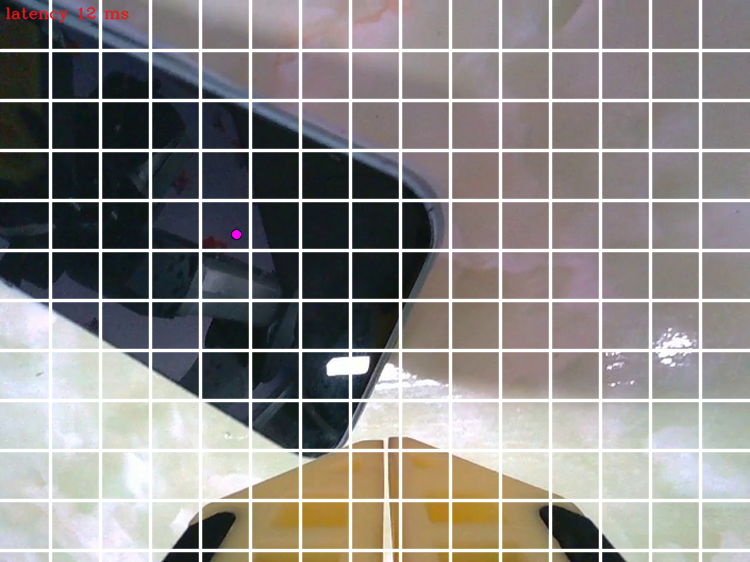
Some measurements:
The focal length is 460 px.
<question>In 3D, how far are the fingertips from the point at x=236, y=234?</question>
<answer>About 0.060m from the point at x=236, y=234.</answer>
